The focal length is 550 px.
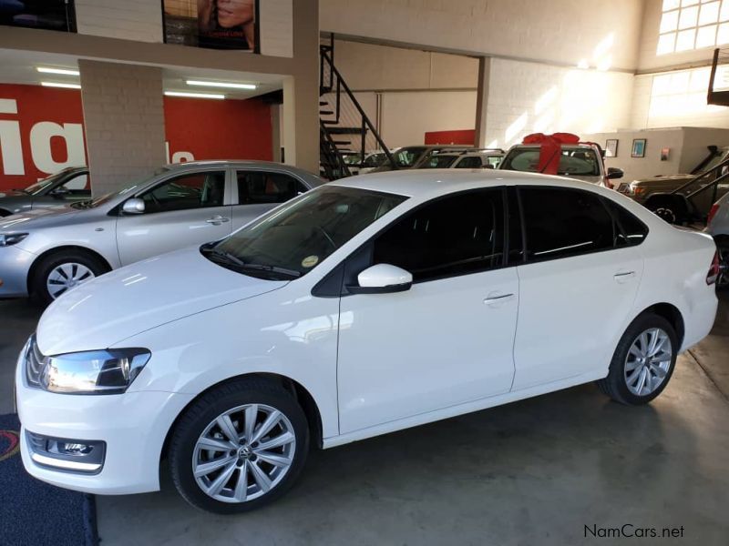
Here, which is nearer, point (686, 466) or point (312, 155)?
point (686, 466)

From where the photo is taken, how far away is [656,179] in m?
12.2

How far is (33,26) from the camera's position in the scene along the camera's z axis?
748 cm

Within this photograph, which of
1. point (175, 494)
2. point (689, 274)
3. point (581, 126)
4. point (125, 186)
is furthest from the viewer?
point (581, 126)

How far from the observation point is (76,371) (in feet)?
7.82

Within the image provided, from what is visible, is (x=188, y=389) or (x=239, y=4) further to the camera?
(x=239, y=4)

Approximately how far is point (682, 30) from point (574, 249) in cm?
2087

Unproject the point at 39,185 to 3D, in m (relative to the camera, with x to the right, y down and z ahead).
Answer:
(-5.57, -1.51, 9.52)

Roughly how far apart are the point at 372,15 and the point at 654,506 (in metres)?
13.9

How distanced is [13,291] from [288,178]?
3039 millimetres

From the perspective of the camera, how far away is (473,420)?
3680 mm

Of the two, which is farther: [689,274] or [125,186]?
[125,186]

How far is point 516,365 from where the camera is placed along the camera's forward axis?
320cm

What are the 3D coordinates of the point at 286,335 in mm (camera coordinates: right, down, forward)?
(-361, 289, 2572)

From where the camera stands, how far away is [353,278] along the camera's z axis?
108 inches

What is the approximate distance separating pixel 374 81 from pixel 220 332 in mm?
21163

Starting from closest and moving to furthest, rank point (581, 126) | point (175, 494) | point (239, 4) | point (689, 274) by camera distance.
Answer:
1. point (175, 494)
2. point (689, 274)
3. point (239, 4)
4. point (581, 126)

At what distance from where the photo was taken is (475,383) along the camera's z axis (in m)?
3.10

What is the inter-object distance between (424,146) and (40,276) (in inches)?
429

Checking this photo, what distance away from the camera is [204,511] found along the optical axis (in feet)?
8.80

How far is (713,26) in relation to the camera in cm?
1892

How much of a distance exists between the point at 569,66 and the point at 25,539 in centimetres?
1960

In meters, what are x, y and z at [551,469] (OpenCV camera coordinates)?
(1.06, 1.11, 3.15)
